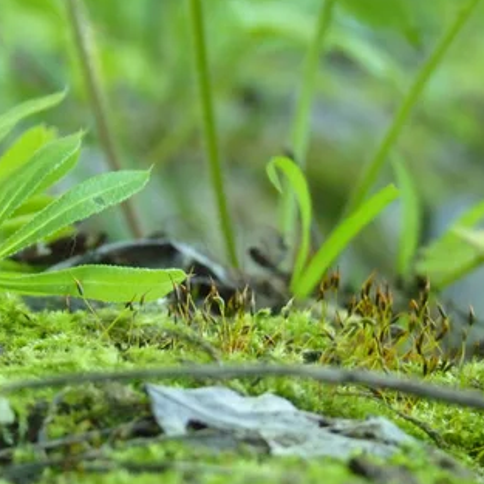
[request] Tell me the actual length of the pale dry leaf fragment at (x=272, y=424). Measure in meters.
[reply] About 0.034 m, I think.
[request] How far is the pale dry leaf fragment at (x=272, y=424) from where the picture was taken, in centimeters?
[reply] Around 19.4 cm.
